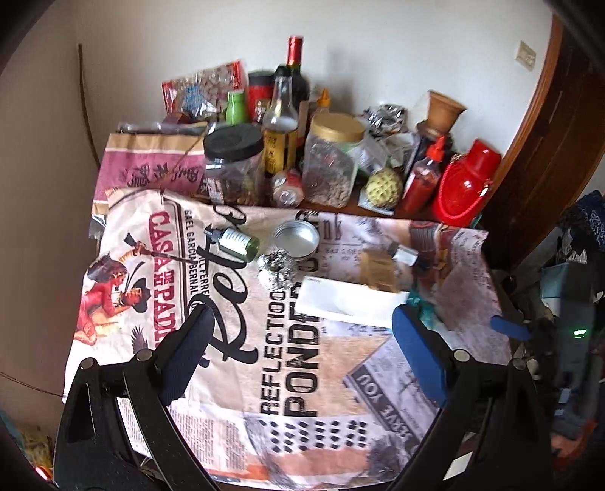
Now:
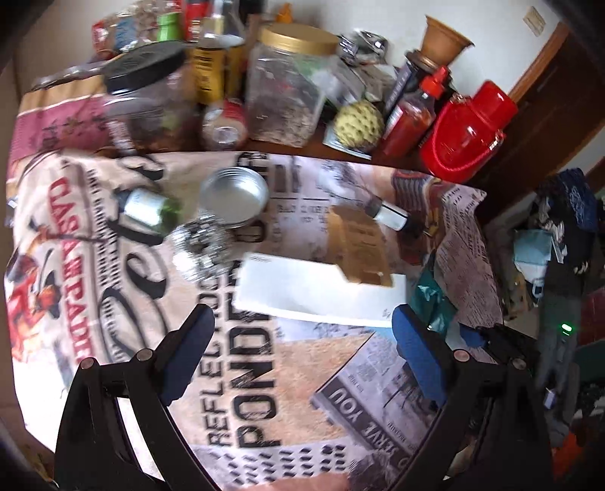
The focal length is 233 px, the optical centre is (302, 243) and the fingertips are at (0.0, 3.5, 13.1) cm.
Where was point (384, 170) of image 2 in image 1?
[403, 223]
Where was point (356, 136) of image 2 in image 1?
[380, 198]
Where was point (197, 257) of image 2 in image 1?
[275, 274]
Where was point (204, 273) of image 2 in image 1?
[279, 285]
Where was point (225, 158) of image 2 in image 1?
[289, 213]
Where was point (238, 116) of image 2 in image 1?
[297, 184]
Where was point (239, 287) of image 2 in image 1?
[298, 299]
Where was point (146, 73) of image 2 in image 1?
[237, 152]
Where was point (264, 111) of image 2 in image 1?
[314, 180]
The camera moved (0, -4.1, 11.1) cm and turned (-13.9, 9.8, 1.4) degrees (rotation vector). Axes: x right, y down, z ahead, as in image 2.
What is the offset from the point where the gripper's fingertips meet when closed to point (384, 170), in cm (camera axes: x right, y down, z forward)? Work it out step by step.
Same point in image 1: (403, 223)
Lens distortion: too large to triangulate
Depth: about 30.8 cm
Right of the camera: about 11.7 cm
Down from the camera: about -10.4 cm
Offset = (right, down, depth) - fingertips = (11.7, -10.4, 30.8) - (0.0, 3.5, 13.1) = (11.7, -13.9, 17.7) cm
Would the fingertips close on that exact spot? no
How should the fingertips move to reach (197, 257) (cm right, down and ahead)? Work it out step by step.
Same point in image 1: (275, 274)
Lens distortion: small
Corrected for the turn = (275, 274) rotated by (13.9, -9.8, -1.4) degrees = (233, 218)
Disparity in y = 218 - 257 = -39 px
Pixels from centre = 218 - 243 = -25 px
Depth = (focal length * move down - pixels from centre * move ahead) / disparity = (233 * (-4.1) - (-25) * 11.1) / (-39) = (-955.3 - (-277.5)) / (-39) = -677.8 / (-39) = 17.4 cm
Right of the camera: about -8.5 cm
Down from the camera: about 1.1 cm
Offset = (right, down, depth) - fingertips = (-8.5, 1.1, 17.4) - (0.0, 3.5, 13.1) = (-8.5, -2.4, 4.3) cm
Would the fingertips close on that exact spot? no
